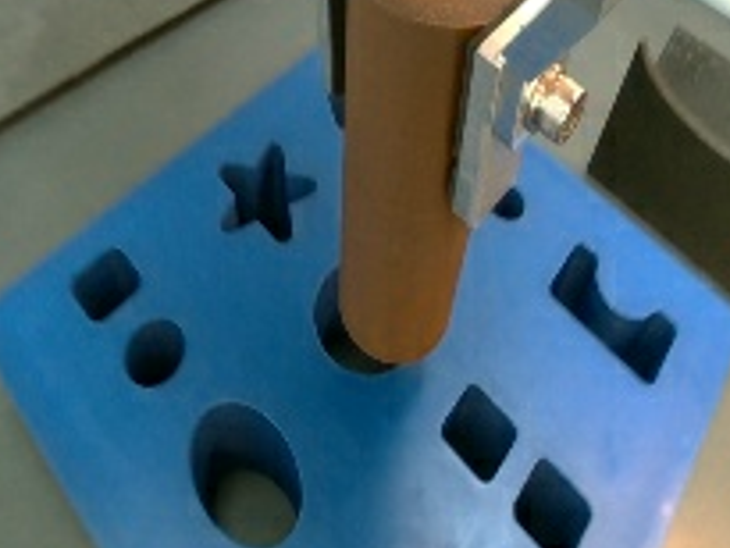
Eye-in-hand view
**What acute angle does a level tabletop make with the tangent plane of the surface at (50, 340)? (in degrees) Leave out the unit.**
1

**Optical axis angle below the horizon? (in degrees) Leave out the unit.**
55

